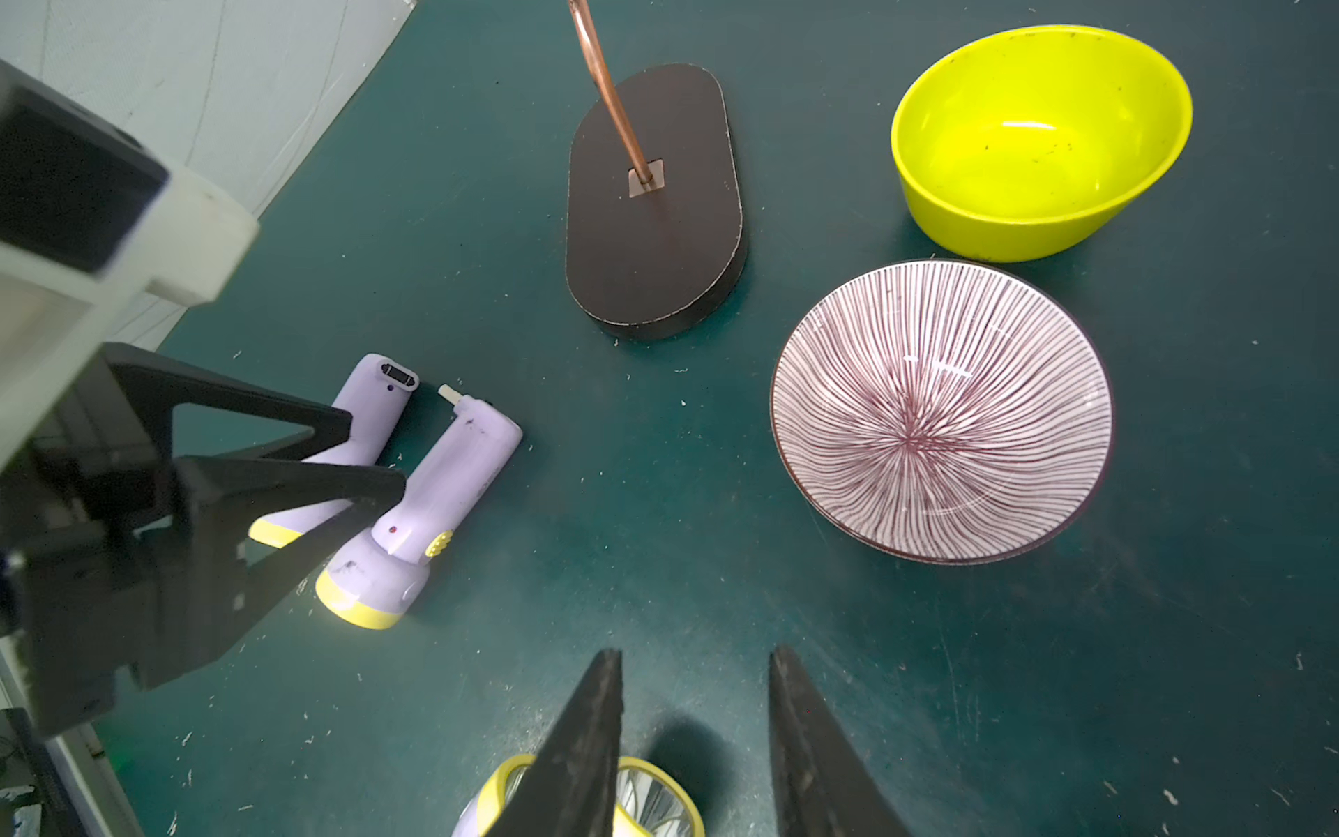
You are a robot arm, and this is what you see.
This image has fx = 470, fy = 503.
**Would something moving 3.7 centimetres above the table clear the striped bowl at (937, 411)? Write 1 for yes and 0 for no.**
0

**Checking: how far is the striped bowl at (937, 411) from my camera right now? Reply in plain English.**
About 21.8 centimetres from the camera.

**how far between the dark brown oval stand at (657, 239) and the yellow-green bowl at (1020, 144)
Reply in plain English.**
Roughly 21.1 centimetres.

